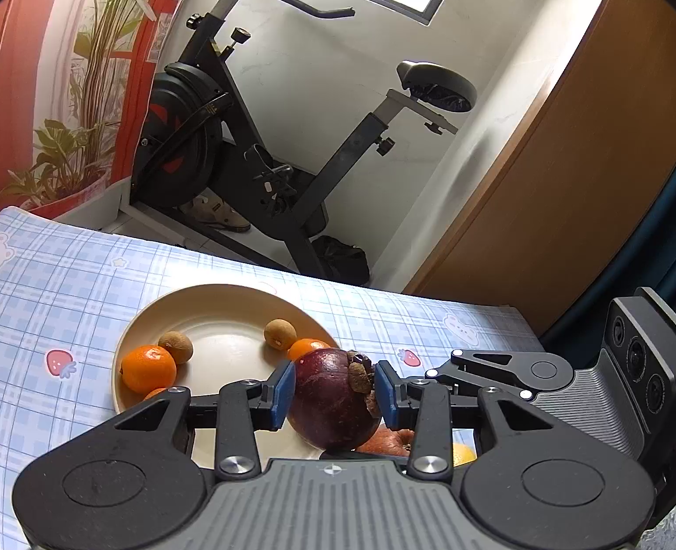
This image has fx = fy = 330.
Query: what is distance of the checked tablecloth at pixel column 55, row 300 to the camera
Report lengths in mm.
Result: around 208 millimetres
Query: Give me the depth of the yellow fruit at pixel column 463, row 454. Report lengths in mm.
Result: around 219 millimetres
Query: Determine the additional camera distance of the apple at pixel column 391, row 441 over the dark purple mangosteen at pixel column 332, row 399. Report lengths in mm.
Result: around 66 millimetres
